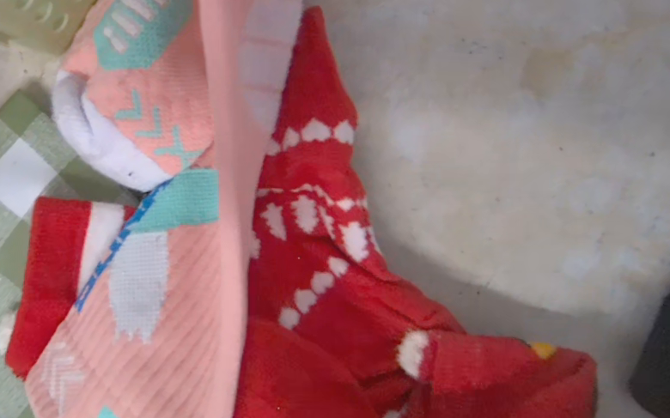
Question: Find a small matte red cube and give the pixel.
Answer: Small matte red cube not visible.

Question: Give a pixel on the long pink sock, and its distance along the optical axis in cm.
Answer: 154,300, 19.5 centimetres

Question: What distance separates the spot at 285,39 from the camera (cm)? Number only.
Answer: 19.5

